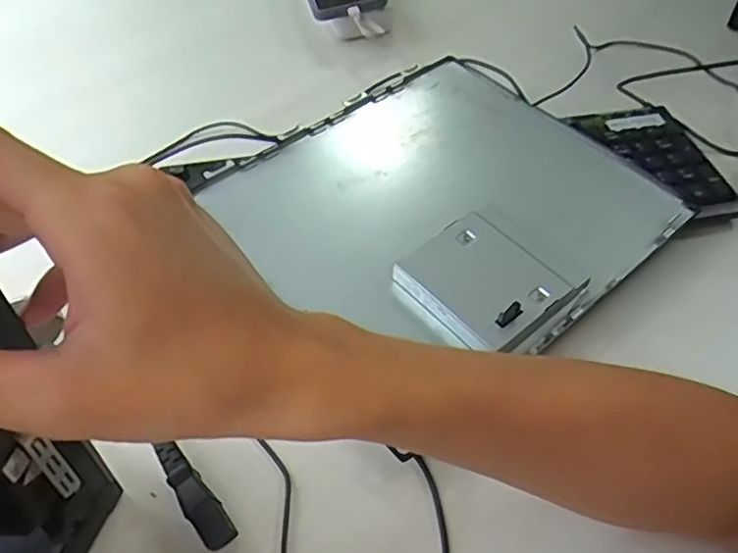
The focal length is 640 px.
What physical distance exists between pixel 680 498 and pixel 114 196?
25.8cm

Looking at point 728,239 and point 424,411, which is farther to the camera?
point 728,239

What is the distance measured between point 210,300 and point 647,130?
0.47 meters

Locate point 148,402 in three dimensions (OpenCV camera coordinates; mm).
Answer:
(-66, 38, 191)

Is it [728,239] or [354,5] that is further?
[354,5]

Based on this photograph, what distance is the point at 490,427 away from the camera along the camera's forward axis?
24.3 centimetres

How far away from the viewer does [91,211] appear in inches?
7.16

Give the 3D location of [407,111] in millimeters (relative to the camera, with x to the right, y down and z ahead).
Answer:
(33, -142, 547)

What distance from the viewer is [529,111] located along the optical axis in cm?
54.9

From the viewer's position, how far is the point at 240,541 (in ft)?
1.12

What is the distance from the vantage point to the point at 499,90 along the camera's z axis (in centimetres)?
56.5

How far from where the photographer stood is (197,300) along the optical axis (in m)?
0.20

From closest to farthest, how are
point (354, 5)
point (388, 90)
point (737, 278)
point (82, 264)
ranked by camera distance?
point (82, 264), point (737, 278), point (388, 90), point (354, 5)

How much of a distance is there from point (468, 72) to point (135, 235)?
1.515ft

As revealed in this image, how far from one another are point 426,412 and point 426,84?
0.41 meters

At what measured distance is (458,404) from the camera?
23.7 centimetres

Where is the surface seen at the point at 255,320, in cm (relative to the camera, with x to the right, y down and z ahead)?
(-3.8, 1.5, 21.3)

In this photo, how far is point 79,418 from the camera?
0.606 ft

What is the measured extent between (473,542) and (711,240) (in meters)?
0.31

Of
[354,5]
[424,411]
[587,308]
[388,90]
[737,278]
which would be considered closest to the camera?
[424,411]

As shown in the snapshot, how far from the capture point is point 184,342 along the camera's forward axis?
0.634 ft

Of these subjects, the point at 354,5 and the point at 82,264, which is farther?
the point at 354,5

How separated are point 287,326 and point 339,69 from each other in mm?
503
